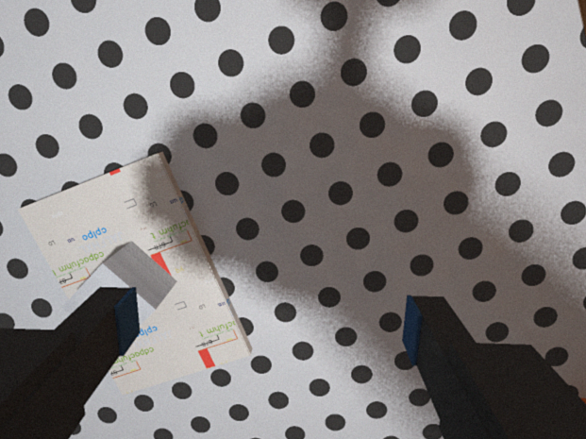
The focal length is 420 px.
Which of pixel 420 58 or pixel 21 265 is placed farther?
pixel 21 265

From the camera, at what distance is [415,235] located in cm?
39.4

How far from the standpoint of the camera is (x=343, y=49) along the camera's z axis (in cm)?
35.3

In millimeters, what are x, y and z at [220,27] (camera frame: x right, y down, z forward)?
(-61, -161, 353)

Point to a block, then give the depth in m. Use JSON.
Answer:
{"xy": [128, 275], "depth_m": 0.356}

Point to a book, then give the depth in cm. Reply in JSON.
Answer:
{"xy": [167, 238], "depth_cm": 39.4}

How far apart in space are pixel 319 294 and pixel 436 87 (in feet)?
0.71

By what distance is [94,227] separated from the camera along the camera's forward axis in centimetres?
39.4

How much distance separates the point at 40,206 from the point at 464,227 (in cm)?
39.6

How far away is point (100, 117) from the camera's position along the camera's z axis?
1.243 ft

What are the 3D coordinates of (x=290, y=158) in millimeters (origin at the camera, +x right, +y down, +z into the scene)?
(-2, -56, 380)

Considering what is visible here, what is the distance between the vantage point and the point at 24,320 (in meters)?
0.44

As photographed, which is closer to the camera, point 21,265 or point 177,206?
point 177,206

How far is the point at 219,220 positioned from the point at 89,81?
0.17 m

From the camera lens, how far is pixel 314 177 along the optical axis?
384mm

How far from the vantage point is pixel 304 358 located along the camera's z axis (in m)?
0.44

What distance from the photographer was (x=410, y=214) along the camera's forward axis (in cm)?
38.9

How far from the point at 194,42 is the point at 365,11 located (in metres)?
0.14
